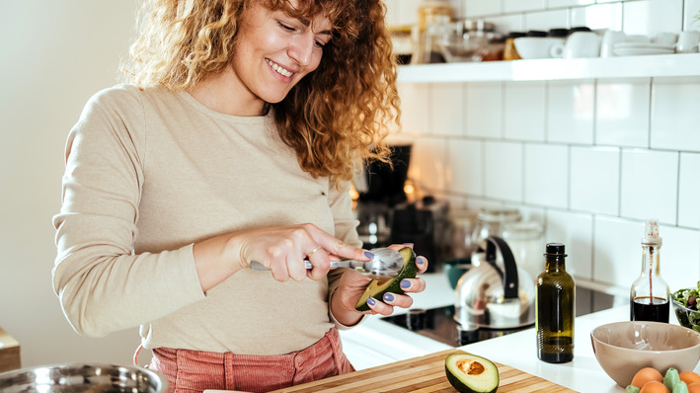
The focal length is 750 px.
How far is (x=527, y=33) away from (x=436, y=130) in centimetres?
72

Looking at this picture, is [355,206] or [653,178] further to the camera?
[355,206]

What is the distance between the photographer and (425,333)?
1.78 metres

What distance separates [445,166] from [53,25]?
132 cm

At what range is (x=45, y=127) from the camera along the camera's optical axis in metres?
2.29

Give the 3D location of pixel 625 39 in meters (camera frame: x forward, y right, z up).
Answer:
(1.64, 0.61, 0.34)

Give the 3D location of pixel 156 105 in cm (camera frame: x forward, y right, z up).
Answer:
(127, -33, 16)

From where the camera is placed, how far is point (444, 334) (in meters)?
1.76

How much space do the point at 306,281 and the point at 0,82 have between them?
138 centimetres

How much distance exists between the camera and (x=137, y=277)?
1080 millimetres

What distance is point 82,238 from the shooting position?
42.9 inches

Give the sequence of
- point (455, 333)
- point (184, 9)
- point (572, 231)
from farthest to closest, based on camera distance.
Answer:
point (572, 231) → point (455, 333) → point (184, 9)

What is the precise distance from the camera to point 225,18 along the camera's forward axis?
1.26 m

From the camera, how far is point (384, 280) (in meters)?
1.30

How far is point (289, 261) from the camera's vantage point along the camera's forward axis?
3.55 feet

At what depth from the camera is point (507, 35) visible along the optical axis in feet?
6.64

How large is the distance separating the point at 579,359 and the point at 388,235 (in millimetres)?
1046

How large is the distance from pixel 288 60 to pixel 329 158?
0.75 feet

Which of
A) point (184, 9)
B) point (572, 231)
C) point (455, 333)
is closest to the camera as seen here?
point (184, 9)

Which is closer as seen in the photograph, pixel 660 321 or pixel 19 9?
pixel 660 321

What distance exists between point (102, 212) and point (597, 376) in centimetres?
86

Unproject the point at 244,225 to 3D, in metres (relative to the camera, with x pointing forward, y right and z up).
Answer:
(1.27, -0.18, -0.05)

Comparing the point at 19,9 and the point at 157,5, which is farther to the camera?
the point at 19,9
